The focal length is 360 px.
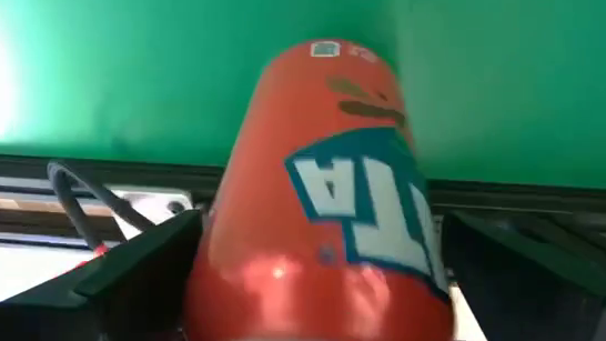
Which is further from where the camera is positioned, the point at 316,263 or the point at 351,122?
the point at 351,122

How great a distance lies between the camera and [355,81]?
106 mm

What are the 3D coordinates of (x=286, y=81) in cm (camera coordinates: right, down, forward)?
(-0.5, -2.7, 11.0)

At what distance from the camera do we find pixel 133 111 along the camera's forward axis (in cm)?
17.3

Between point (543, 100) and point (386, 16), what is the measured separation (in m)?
0.083

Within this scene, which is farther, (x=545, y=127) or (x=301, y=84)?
(x=545, y=127)

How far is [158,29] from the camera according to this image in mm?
146

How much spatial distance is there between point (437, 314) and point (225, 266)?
1.61 inches

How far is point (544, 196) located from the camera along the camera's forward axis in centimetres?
19.1

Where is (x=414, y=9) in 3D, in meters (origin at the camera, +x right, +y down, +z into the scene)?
(0.043, -0.063, 0.139)

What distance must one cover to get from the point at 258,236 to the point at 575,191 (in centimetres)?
19.6

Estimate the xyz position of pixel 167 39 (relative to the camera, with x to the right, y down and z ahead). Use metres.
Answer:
(-0.058, -0.055, 0.148)

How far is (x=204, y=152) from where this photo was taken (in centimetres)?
18.8

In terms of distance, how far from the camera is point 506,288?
0.082 m

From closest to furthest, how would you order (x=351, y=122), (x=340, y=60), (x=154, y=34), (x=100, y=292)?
(x=100, y=292), (x=351, y=122), (x=340, y=60), (x=154, y=34)

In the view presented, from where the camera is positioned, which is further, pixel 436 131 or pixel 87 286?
pixel 436 131

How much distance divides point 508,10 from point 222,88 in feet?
0.396

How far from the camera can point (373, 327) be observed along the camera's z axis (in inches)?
2.36

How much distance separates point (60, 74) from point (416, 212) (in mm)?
169

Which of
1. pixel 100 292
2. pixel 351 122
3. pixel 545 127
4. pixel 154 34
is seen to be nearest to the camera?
pixel 100 292

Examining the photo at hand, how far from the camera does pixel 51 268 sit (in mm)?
217

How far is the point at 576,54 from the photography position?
0.148 meters

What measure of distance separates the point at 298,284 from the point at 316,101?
52mm
